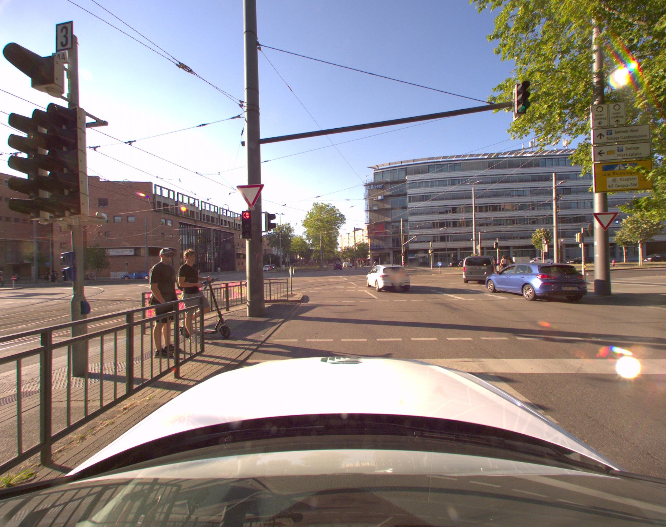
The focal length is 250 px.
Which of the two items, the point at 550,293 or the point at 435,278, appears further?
the point at 435,278

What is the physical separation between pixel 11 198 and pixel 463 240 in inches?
3775

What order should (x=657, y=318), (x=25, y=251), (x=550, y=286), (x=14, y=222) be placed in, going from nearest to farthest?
1. (x=657, y=318)
2. (x=550, y=286)
3. (x=25, y=251)
4. (x=14, y=222)

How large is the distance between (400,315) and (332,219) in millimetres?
63561

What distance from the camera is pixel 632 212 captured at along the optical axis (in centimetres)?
1111

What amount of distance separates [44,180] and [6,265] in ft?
265

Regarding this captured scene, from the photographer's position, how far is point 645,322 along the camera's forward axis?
6.14 metres

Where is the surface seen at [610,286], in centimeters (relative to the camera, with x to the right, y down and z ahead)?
(1377, 122, 1259)

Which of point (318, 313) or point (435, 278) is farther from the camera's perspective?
point (435, 278)

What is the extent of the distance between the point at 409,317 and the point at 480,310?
2685 millimetres

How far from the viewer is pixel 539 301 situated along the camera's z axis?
9.29m

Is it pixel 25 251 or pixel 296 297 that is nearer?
pixel 296 297

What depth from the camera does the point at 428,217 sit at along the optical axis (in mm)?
59124

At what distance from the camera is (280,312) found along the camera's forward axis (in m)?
7.93

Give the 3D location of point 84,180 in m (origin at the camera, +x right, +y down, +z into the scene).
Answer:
(-3.23, -1.02, 3.18)

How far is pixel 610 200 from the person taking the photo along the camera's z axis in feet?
187

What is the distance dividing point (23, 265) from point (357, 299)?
81.8 m

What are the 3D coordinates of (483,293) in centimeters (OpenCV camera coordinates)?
(691, 147, 1177)

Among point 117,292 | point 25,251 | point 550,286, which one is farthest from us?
point 25,251

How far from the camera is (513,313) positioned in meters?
7.42

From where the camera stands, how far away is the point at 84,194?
3.15 metres

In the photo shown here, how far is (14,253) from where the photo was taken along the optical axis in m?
51.4

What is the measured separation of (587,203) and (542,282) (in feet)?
236
